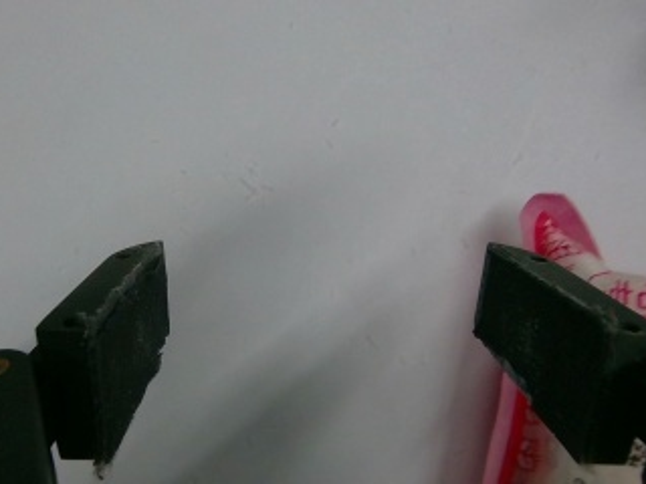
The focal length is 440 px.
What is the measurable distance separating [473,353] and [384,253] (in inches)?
1.80

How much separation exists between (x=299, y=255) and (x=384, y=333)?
4.1 centimetres

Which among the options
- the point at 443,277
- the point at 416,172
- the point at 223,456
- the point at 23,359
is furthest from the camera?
the point at 416,172

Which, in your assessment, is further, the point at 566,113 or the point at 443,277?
the point at 566,113

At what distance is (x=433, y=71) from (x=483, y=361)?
0.462 feet

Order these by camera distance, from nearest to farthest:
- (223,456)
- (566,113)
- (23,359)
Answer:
(23,359)
(223,456)
(566,113)

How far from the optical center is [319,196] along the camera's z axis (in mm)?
174

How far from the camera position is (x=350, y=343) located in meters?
0.15

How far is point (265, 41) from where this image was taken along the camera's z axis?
0.706ft

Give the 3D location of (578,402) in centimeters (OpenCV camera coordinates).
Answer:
(4.1, 2.6, 7.3)

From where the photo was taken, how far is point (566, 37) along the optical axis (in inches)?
9.60

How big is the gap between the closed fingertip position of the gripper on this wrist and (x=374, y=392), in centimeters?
5.2

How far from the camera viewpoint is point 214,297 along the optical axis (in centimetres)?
14.8

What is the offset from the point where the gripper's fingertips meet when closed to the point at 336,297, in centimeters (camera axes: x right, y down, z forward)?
(0.5, 1.2, 4.1)

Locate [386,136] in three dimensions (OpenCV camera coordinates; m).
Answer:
(0.027, -0.046, 0.194)

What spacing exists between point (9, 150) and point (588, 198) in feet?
0.78

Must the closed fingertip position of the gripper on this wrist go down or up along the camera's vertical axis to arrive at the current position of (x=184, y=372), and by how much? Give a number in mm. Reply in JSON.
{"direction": "down", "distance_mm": 34}

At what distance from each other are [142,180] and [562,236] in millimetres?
152

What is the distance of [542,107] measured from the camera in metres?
0.21

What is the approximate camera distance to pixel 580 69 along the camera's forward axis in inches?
9.13

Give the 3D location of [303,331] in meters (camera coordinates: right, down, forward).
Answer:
(-0.007, 0.030, 0.147)

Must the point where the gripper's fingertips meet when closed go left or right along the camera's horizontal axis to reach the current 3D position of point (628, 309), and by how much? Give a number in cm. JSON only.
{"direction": "right", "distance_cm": 4.9}

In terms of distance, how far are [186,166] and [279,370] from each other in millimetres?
88

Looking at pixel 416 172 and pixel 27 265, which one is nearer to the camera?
pixel 27 265

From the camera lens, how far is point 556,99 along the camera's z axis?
8.60 inches

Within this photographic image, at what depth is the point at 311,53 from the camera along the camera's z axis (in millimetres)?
215

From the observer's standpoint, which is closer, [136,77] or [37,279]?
[37,279]
